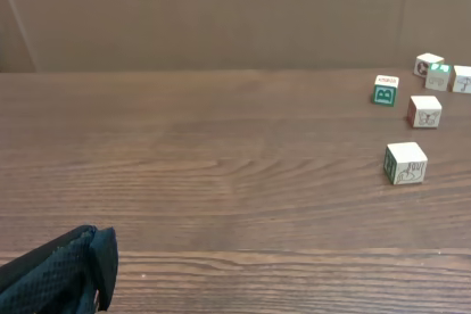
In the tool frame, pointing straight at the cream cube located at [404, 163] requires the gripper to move down.
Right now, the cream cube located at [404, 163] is 27.5 centimeters from the gripper tips.
